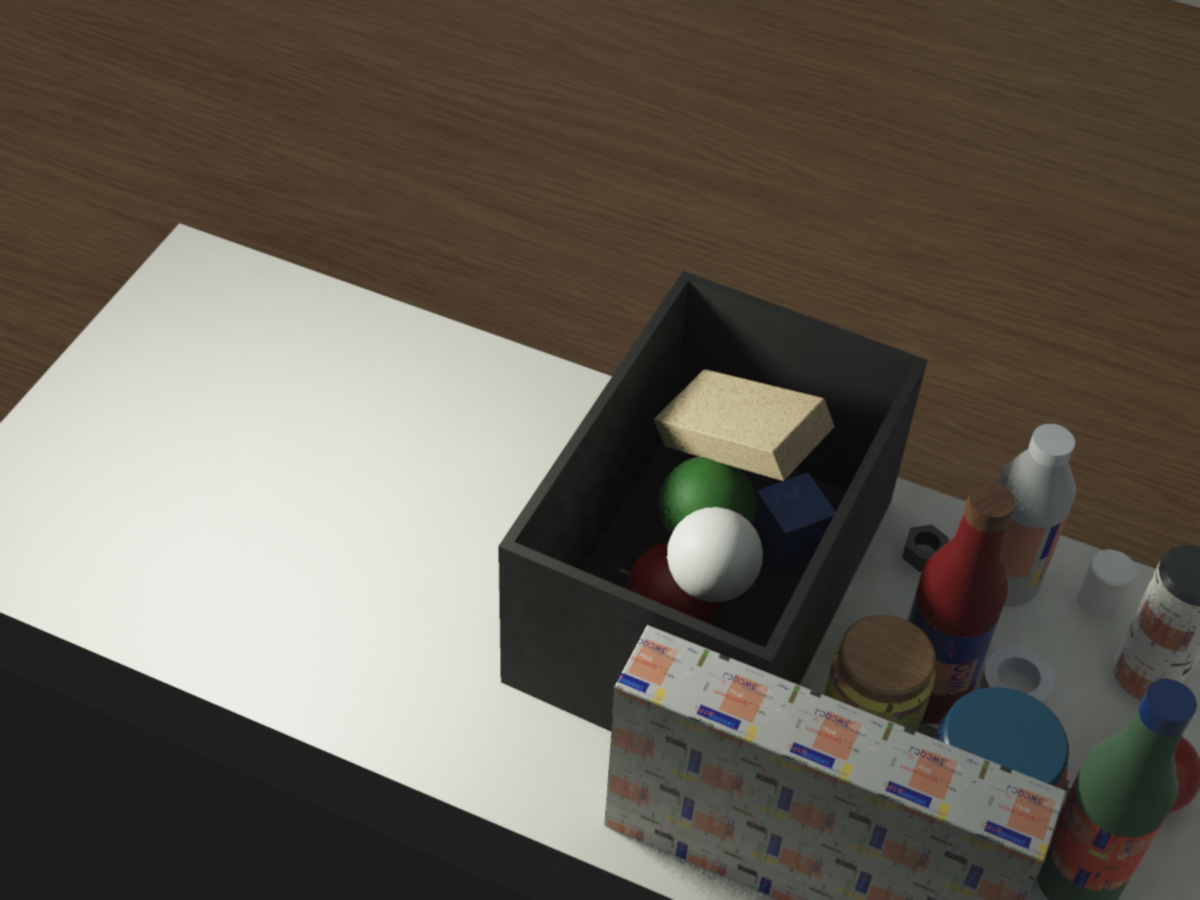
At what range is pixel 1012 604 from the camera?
138.2 centimetres

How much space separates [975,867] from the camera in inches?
42.52

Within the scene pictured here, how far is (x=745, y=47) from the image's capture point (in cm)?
336.1

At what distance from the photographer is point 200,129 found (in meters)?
3.156

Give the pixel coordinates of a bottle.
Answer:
[1118,800]

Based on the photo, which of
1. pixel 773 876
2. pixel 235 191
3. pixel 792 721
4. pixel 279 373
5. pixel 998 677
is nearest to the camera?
pixel 792 721

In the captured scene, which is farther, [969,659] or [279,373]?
[279,373]

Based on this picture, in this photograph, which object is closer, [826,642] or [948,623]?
[948,623]

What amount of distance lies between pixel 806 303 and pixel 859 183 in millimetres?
322

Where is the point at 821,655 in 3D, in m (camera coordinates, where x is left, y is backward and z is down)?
(-0.168, -1.348, 0.156)

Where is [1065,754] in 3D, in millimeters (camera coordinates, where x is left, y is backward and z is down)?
(-302, -1149, 197)

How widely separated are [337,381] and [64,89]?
6.408ft

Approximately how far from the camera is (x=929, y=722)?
4.301ft

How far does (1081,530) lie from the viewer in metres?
2.641

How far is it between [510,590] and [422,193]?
1.936m

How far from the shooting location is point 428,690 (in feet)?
4.319

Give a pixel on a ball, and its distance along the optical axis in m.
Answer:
[715,554], 1.218 m

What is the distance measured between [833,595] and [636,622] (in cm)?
20.3

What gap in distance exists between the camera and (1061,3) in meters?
3.485
